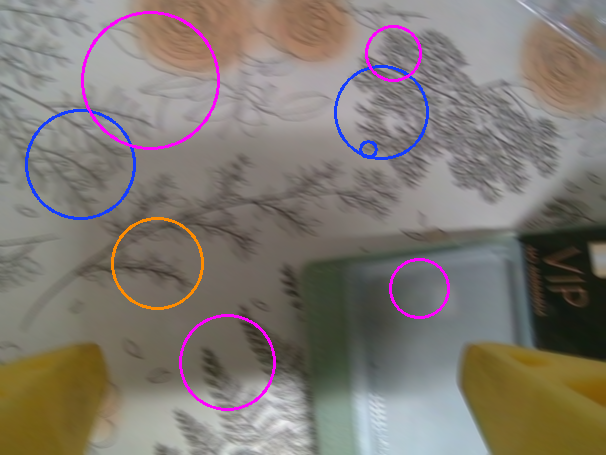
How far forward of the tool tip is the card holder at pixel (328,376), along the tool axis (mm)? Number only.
24

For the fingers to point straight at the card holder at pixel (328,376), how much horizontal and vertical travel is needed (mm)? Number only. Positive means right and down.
(11, 33)

